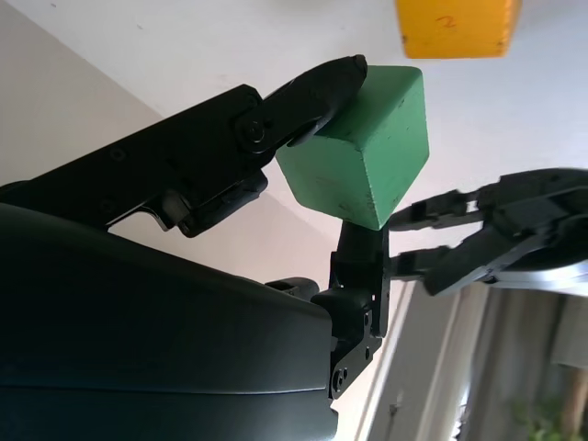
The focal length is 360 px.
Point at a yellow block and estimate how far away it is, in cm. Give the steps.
Location: (439, 28)
Edge pixels: (401, 29), (513, 29)
Apparent span = 513 - 401 = 112 px
Real span ~ 5.0 cm
Distance = focal length * real span / apparent span = 360 * 5.0 / 112 = 16.1 cm
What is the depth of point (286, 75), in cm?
40.2
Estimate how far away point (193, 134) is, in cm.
8.4
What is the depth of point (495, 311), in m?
2.470
